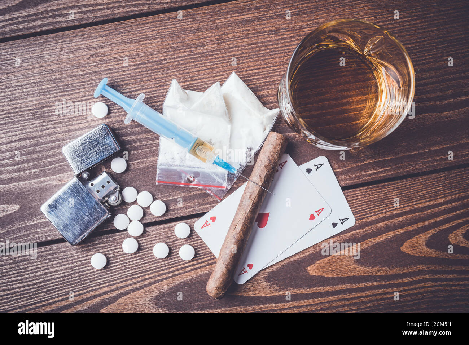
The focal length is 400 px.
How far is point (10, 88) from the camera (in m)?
0.298
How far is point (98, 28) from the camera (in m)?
0.297
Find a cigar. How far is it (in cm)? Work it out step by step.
Pixel: (245, 215)
Endpoints: (213, 296), (278, 134)
Size in pixels = √((278 − 213)² + (296 − 134)²) = 175 px
True size ≈ 12.5 cm
Depth = focal length × true size / size in pixels = 400 × 12.5 / 175 = 28.6 cm
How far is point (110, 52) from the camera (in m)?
0.296
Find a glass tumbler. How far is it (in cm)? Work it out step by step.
Pixel: (346, 84)
Endpoints: (285, 120), (406, 51)
Size in pixels = √((406 − 285)² + (120 − 51)²) = 139 px
True size ≈ 9.8 cm
Depth = focal length × true size / size in pixels = 400 × 9.8 / 139 = 28.2 cm
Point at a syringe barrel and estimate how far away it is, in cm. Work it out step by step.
Pixel: (161, 125)
Endpoints: (131, 107), (193, 144)
Size in pixels = √((193 − 131)² + (144 − 107)²) = 72 px
True size ≈ 5.2 cm
Depth = focal length × true size / size in pixels = 400 × 5.2 / 72 = 28.9 cm
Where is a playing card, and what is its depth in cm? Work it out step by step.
Pixel: (269, 220)
Endpoints: (213, 252), (316, 190)
Size in pixels = √((316 − 213)² + (252 − 190)²) = 120 px
True size ≈ 9.0 cm
Depth = focal length × true size / size in pixels = 400 × 9.0 / 120 = 30.0 cm
